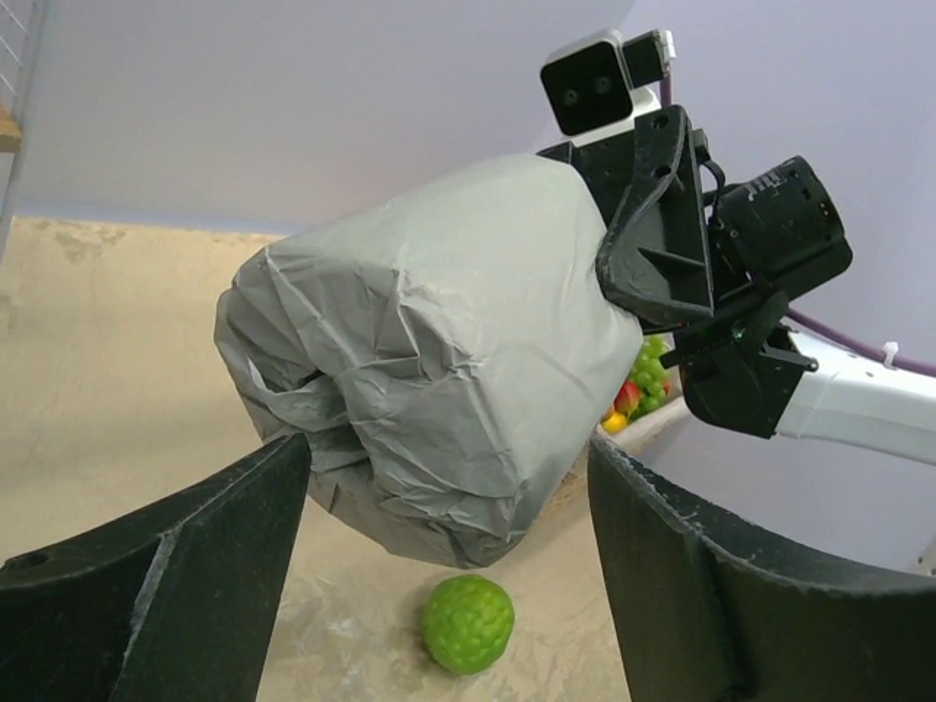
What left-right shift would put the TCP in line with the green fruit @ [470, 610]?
0.003 metres to the right
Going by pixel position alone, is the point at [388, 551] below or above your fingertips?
below
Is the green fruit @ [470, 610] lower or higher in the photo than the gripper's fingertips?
lower
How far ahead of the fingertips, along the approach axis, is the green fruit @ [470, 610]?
about 0.066 metres
